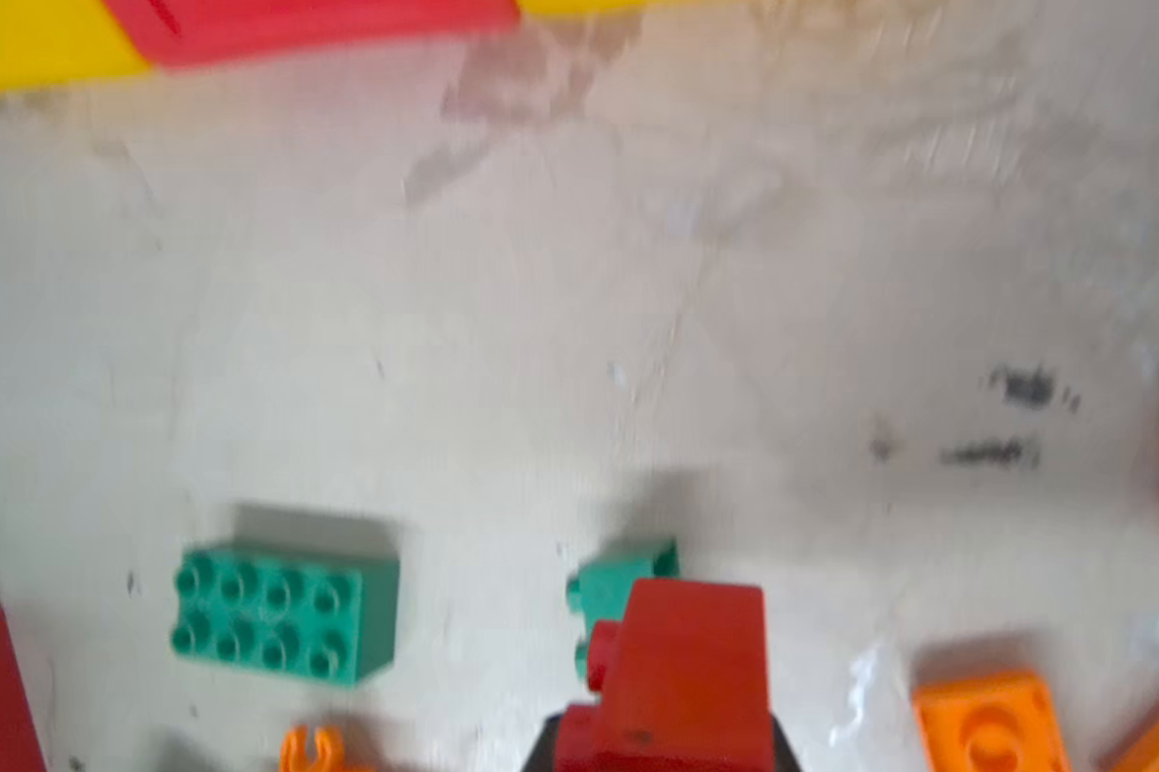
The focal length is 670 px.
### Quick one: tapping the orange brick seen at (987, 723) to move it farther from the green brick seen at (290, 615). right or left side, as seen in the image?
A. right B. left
B

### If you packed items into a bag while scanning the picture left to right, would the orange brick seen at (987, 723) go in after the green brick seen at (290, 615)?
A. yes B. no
A

